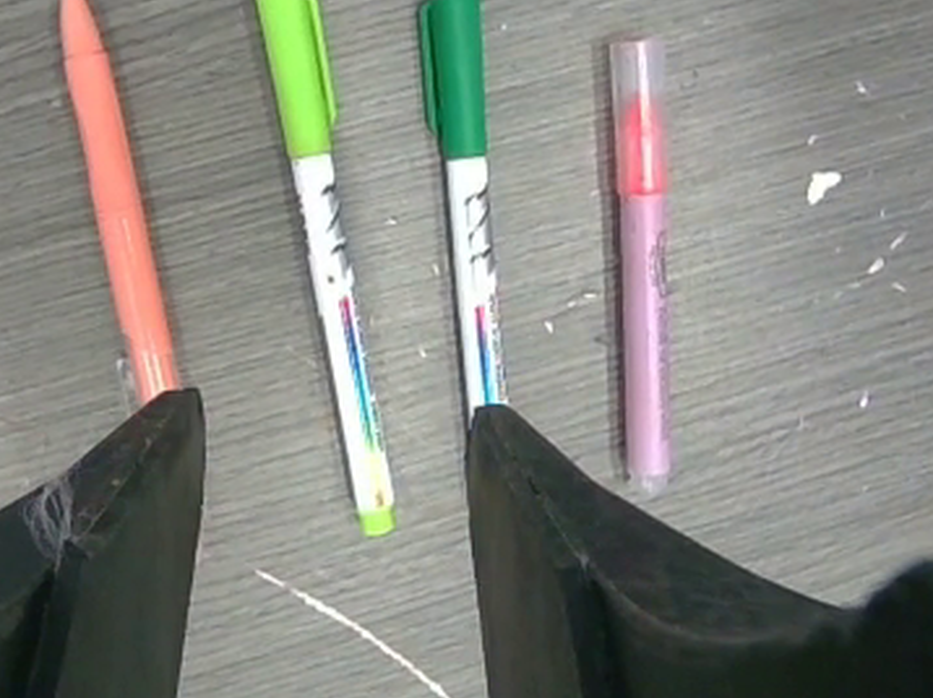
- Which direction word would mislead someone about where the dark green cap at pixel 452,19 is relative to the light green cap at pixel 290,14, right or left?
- left
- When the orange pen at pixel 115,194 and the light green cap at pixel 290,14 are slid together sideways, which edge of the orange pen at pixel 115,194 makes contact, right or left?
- right
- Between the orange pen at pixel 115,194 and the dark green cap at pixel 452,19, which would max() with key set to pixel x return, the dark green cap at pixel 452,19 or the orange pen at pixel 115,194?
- the dark green cap
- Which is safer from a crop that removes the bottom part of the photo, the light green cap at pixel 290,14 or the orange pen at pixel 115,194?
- the light green cap
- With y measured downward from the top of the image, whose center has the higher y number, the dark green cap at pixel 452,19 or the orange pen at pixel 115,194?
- the orange pen
